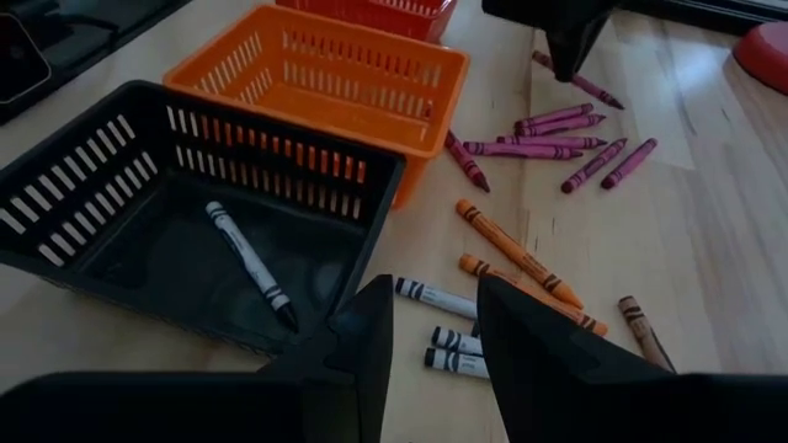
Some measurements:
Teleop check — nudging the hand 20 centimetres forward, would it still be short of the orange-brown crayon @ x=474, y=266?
no
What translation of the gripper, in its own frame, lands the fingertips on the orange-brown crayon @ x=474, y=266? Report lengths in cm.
Measured from the fingertips in gripper coordinates, the orange-brown crayon @ x=474, y=266 lies 3.1 centimetres right, 4.5 centimetres down and 10.3 centimetres forward.
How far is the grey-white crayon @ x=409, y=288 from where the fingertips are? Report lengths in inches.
3.9 inches, roughly.
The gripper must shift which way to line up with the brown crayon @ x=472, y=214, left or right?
Easy: right.
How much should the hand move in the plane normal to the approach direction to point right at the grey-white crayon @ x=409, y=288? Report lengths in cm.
The alignment correction needed for the grey-white crayon @ x=409, y=288 in the gripper frame is 0.5 centimetres left and 4.9 centimetres down.
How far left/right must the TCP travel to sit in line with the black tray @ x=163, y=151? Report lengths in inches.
5.8 inches left to line up with the black tray @ x=163, y=151.
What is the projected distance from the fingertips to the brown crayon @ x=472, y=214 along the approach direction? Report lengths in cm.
About 13.5 centimetres.
